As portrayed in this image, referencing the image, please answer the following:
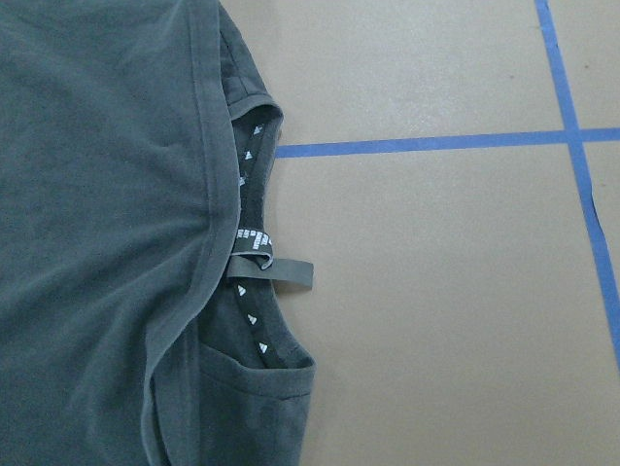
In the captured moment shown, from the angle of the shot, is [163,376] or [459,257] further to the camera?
[459,257]

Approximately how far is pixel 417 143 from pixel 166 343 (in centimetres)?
21.2

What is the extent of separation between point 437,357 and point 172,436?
163mm

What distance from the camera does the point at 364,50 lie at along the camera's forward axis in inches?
13.72

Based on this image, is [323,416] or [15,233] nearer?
[323,416]

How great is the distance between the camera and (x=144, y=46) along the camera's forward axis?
35.0 centimetres

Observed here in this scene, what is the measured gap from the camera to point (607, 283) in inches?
10.92

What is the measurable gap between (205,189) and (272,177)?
0.048 meters

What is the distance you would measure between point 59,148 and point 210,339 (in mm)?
177

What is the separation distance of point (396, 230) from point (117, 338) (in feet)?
0.616

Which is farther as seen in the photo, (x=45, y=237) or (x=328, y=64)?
(x=328, y=64)

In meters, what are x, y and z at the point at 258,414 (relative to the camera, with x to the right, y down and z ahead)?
(-0.029, 0.105, 0.260)

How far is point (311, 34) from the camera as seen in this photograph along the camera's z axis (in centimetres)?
35.8

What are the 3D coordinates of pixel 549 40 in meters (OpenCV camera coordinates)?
(0.182, -0.146, 0.339)

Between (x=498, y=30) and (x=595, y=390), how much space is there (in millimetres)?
263

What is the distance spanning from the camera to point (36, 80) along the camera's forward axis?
33.7 cm

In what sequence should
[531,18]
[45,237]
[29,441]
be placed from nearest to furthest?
1. [29,441]
2. [45,237]
3. [531,18]

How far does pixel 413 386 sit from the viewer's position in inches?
10.50

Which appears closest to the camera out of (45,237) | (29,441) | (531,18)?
(29,441)

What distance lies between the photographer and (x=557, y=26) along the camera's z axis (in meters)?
0.343

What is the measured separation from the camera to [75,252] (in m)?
0.298

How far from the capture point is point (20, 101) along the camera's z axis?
0.333 m

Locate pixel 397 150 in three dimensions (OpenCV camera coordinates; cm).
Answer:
(6.2, -5.9, 31.8)
